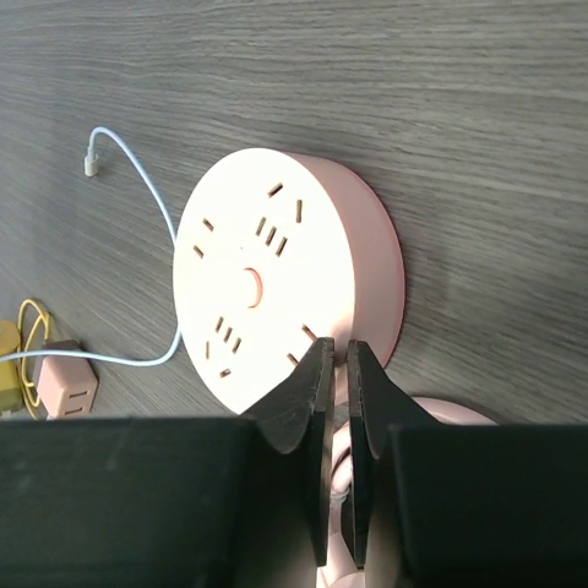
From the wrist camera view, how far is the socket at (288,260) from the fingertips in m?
0.035 m.
